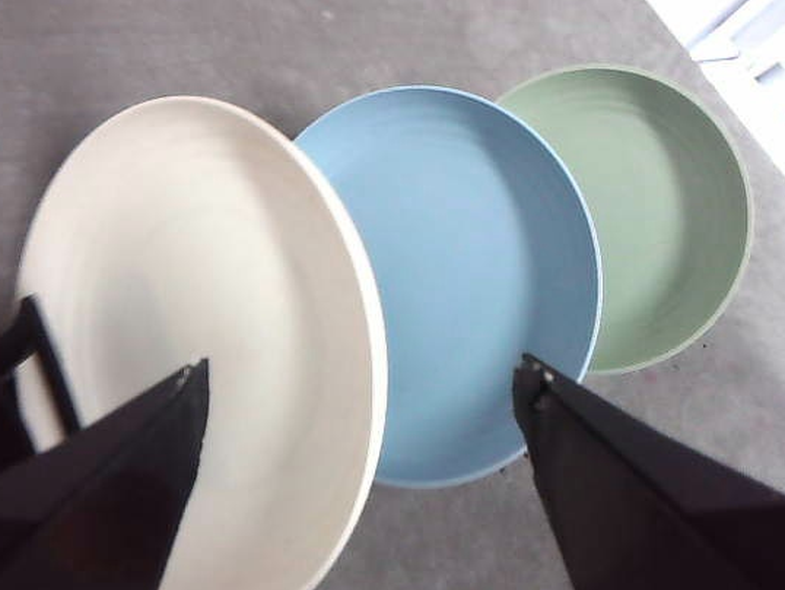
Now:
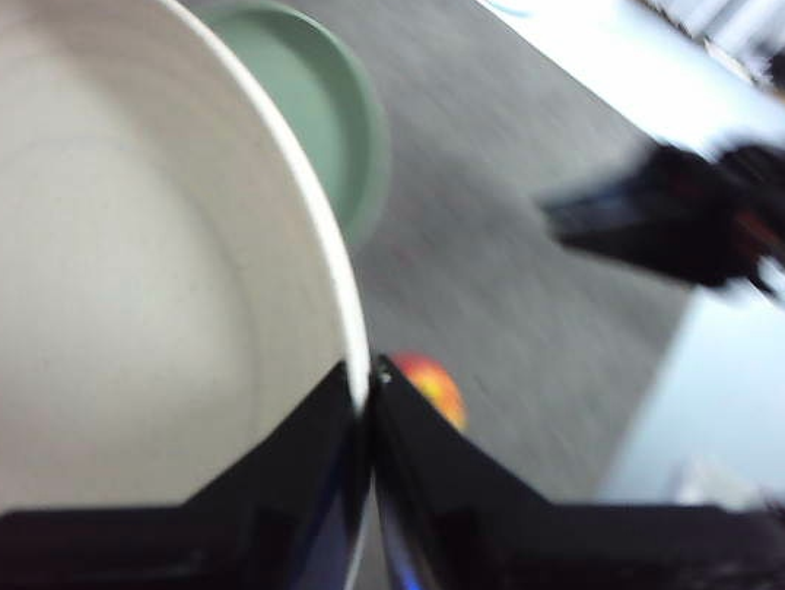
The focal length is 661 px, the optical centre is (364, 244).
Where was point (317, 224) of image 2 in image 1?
moved
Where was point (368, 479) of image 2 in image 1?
on the gripper
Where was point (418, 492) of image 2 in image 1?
on the gripper
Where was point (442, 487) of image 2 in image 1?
on the gripper
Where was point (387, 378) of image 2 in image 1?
on the gripper
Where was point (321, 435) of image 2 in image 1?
on the gripper
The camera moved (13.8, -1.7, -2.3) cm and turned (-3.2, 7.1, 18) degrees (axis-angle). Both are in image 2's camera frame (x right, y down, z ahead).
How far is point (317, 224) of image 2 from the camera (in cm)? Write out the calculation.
In image 1: it moved, so can't triangulate
Depth ≈ 10.8 cm
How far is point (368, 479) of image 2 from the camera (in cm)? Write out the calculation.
In image 1: it moves with the camera, so can't triangulate
Depth ≈ 12.1 cm
